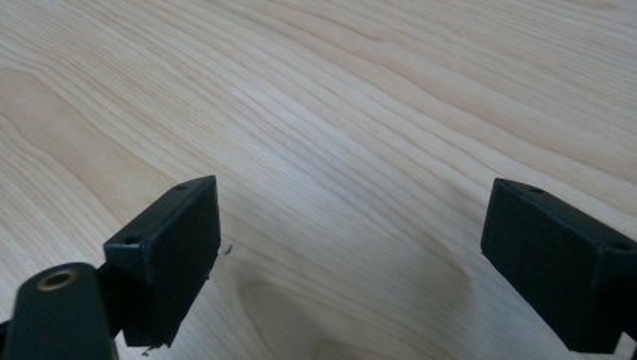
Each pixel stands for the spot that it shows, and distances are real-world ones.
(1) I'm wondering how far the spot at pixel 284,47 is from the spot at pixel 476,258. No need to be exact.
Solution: 13 cm.
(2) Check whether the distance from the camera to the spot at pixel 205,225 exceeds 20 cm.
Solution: No.
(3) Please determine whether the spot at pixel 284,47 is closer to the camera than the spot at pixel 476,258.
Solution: No.
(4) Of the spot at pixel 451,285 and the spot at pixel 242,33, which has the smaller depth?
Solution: The spot at pixel 451,285.
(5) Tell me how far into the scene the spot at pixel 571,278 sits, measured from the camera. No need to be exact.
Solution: 7 cm.
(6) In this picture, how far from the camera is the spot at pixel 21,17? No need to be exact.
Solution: 18 cm.
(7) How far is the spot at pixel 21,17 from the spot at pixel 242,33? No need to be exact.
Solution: 13 cm.
